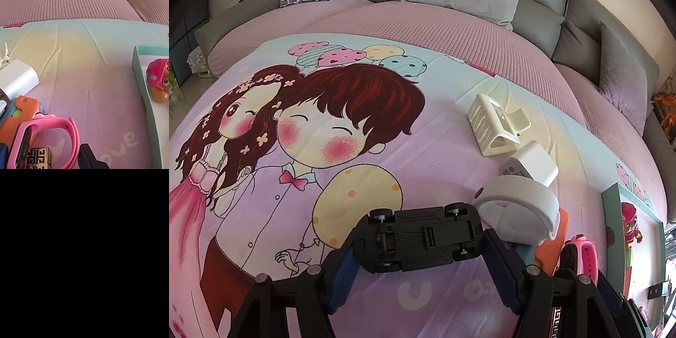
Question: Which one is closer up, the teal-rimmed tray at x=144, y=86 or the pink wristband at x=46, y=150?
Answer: The pink wristband.

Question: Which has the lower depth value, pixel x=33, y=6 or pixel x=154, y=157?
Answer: Pixel x=154, y=157.

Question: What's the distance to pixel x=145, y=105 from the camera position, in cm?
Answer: 15.1 centimeters.

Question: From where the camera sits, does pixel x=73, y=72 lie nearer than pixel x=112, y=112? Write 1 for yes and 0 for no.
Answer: 0

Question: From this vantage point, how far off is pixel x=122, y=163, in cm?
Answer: 12.6 centimeters.

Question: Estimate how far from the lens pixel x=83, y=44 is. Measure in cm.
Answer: 23.6 centimeters.

